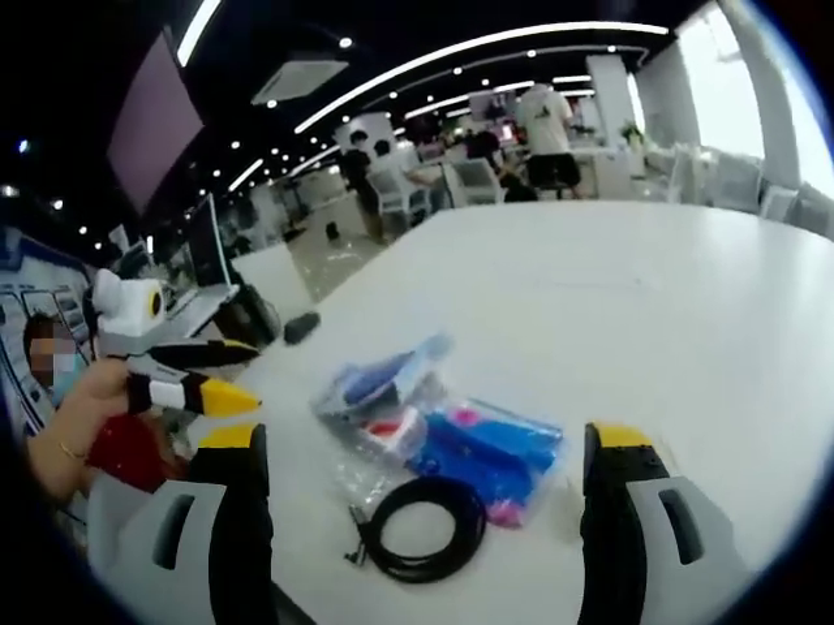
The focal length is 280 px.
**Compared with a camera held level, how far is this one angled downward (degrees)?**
31

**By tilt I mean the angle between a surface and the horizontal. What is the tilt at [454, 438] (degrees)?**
64

